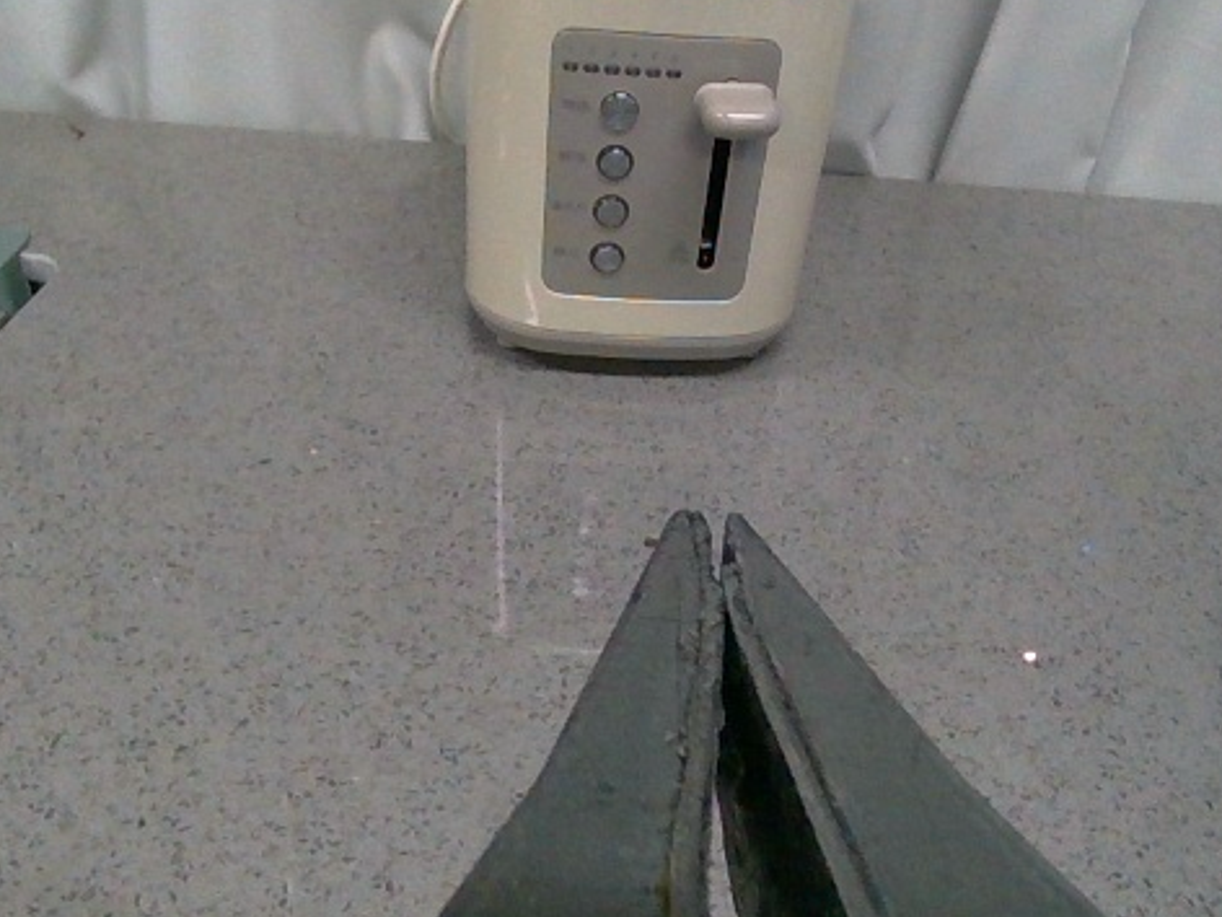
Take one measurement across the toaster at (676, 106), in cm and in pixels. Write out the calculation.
Physical size ~ 14.4 cm
Endpoints: (468, 93), (829, 117)
Size in pixels = sqrt((829 - 468)**2 + (117 - 93)**2) = 362 px
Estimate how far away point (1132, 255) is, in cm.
62.5
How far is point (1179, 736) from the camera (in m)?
0.32
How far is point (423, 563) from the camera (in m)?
0.37
